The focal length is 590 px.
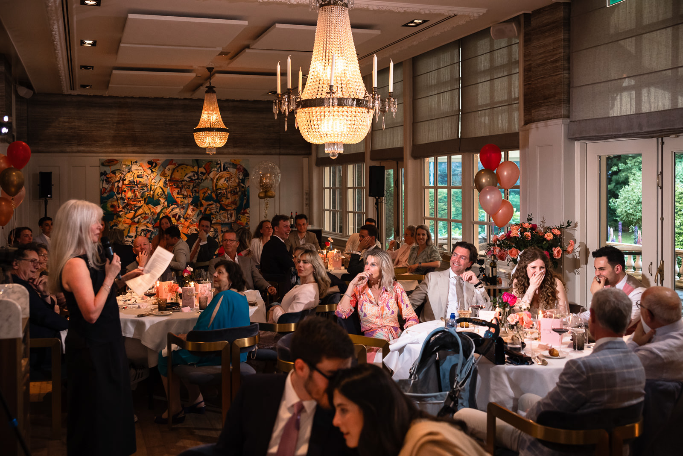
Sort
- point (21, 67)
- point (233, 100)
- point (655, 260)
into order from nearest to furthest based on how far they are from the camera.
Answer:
point (655, 260) → point (21, 67) → point (233, 100)

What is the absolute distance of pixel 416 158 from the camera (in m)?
9.81

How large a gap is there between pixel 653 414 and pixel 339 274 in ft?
17.5

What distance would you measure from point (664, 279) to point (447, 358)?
327 centimetres

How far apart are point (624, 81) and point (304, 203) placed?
9.33m

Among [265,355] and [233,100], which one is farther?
[233,100]

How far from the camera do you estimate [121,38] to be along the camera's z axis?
7.41m

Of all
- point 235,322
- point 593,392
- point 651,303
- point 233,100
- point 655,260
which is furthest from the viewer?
point 233,100

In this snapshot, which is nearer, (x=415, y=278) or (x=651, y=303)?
(x=651, y=303)

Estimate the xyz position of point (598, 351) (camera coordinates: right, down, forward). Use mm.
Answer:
(1211, 582, 2803)

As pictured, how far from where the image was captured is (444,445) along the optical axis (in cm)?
166

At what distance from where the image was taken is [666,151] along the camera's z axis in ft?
18.2

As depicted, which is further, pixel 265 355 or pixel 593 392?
pixel 265 355

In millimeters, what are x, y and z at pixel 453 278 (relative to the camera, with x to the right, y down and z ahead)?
(957, 432, 5094)

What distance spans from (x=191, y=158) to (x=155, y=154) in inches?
30.6

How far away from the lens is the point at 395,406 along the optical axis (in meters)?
1.75

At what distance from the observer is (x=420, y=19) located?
22.9 ft

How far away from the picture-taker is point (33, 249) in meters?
5.03

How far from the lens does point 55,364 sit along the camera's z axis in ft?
14.4

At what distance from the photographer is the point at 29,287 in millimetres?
4574

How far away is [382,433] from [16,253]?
6.38ft

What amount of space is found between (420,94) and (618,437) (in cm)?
756

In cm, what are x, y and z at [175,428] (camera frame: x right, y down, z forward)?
(-127, 153, 455)
